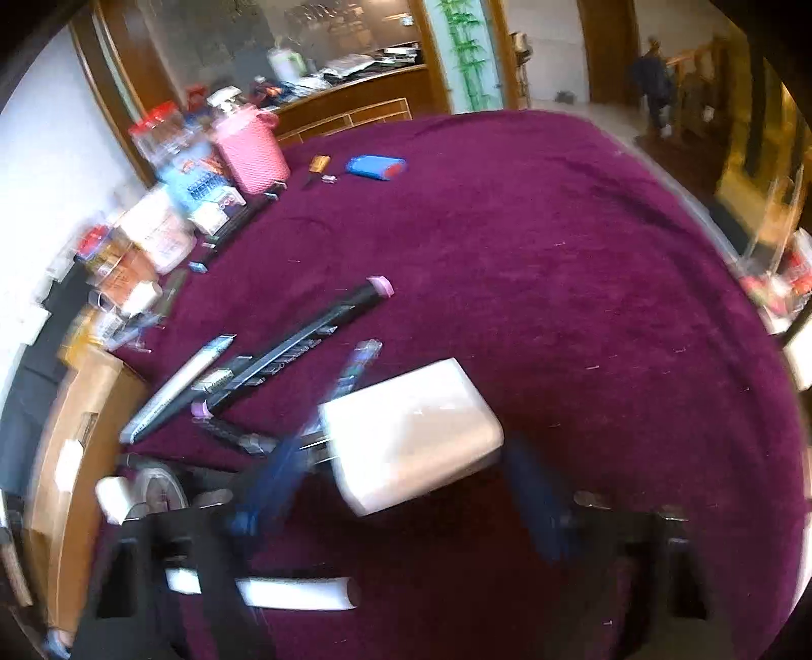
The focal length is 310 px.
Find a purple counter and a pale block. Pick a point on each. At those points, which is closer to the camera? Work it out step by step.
Purple counter: pixel (583, 279), depth ≈ 16.7 cm
Pale block: pixel (411, 432), depth ≈ 11.2 cm
Compare the depths: 11.2 < 16.7
Answer: pale block
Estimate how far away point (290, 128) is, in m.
0.864
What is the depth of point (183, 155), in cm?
31.4
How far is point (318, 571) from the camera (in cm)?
11.2
